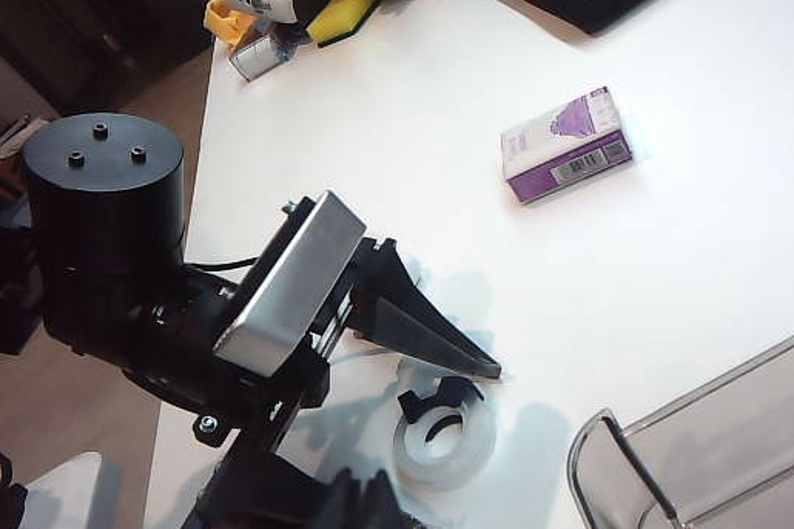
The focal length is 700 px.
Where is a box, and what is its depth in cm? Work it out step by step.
Location: (574, 142)
Edges: (505, 170), (619, 121)
Span in the image = √((619 − 505)² + (170 − 121)²) = 124 px
Actual span ≈ 7.2 cm
Distance from the camera = focal length × actual span / span in the image = 700 × 7.2 / 124 = 40.6 cm
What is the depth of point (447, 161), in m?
0.530
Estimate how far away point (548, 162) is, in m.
0.414
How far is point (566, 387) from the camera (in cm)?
32.4
